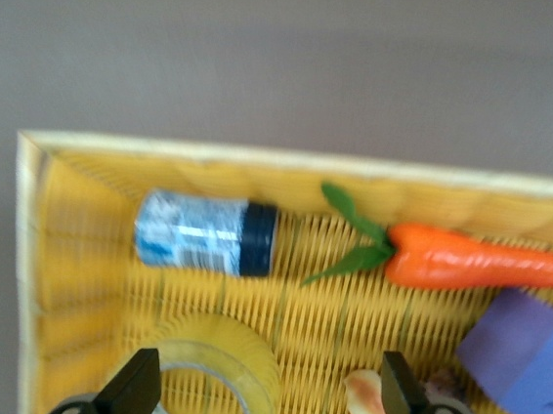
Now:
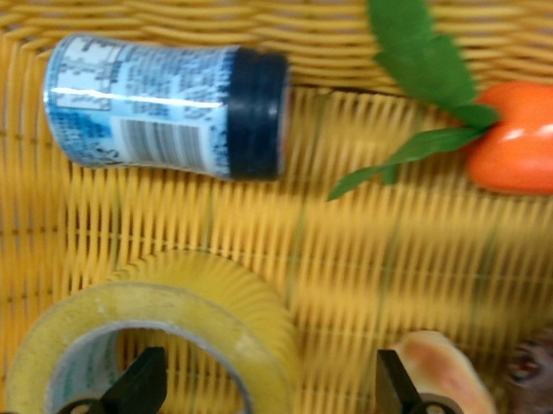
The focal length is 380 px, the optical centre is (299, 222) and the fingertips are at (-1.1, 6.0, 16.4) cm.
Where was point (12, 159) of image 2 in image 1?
[99, 253]
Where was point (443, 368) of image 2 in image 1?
[371, 395]
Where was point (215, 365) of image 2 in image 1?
[222, 390]
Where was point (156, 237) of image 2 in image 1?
[186, 302]
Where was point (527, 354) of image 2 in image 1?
[423, 386]
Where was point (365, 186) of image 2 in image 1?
[324, 278]
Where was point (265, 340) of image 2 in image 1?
[257, 373]
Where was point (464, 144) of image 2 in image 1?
[382, 259]
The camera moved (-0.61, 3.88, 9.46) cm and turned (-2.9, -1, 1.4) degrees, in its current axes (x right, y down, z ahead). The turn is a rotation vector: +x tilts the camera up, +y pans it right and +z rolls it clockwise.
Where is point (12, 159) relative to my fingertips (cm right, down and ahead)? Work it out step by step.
In image 1: (99, 253)
Lens distortion: small
With the camera's turn undone = (99, 253) rotated by (2.9, 1, -1.4) degrees = (109, 238)
Disparity in x = 109 − 12 = 97 px
Pixels from centre = 109 − 299 = -190 px
Depth = (focal length × move right − pixels from centre × move ahead) ÷ disparity = (380 × (-0.61) − (-190) × 9.46) ÷ 97 = (-231.8 − (-1797.4)) ÷ 97 = 1565.6 ÷ 97 = 16.1 cm
Right of the camera ≈ -12.3 cm
Down from the camera ≈ -2.7 cm
Offset = (right, down, depth) − fingertips = (-12.3, -2.7, 16.1) − (-1.1, 6.0, 16.4) = (-11.2, -8.7, -0.3) cm
If I closed now, would that point be between the fingertips? no
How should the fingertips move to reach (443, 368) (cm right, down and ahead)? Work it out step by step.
In image 1: (371, 395)
Lens distortion: small
With the camera's turn undone = (371, 395) rotated by (2.9, 1, -1.4) degrees = (380, 371)
Disparity in x = 380 − 443 = -63 px
Pixels from centre = 380 − 299 = 81 px
Depth = (focal length × move right − pixels from centre × move ahead) ÷ disparity = (380 × (-0.61) − 81 × 9.46) ÷ (-63) = (-231.8 − 766.26) ÷ (-63) = -998.06 ÷ (-63) = 15.8 cm
Right of the camera = (x − centre x) × depth ÷ focal length = (443 − 299) × 15.8 ÷ 380 = 6.0 cm
Down from the camera = (y − centre y) × depth ÷ focal length = (368 − 222) × 15.8 ÷ 380 = 6.1 cm
Offset = (right, down, depth) − fingertips = (6.0, 6.1, 15.8) − (-1.1, 6.0, 16.4) = (7.1, 0.1, -0.6) cm
If I closed now, would that point be between the fingertips? no
